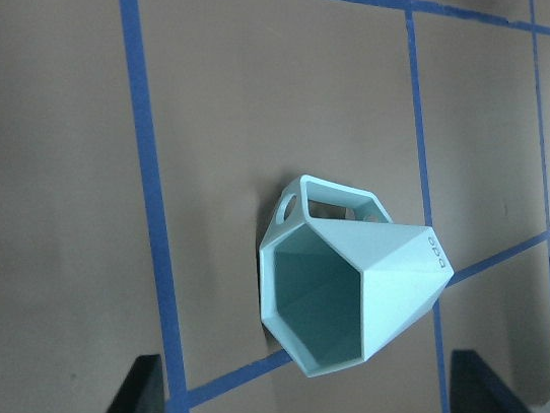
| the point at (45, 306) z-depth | 21 cm. |
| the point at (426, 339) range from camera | 40 cm. |
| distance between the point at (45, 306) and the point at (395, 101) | 29 cm. |
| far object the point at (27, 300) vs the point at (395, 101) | The point at (395, 101). |
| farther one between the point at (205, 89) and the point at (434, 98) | The point at (434, 98). |
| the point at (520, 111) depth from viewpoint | 52 cm. |
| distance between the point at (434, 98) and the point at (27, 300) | 35 cm. |
